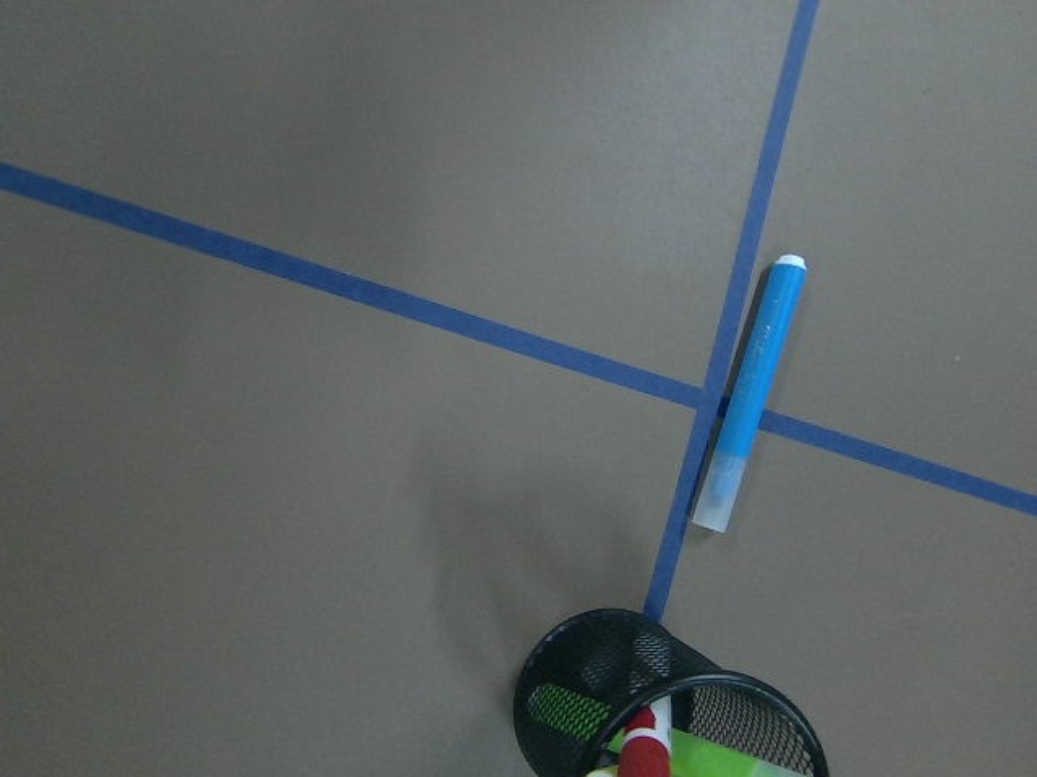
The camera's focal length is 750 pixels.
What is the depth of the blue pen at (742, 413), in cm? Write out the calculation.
Real span ≈ 12.4 cm
Edges: (707, 526), (793, 256)
Span in pixels = sqrt((793 - 707)^2 + (526 - 256)^2) = 283 px
Distance = focal length * real span / span in pixels = 750 * 12.4 / 283 = 32.9 cm
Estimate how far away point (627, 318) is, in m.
0.324
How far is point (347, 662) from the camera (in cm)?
29.3
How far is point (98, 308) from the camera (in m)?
0.278
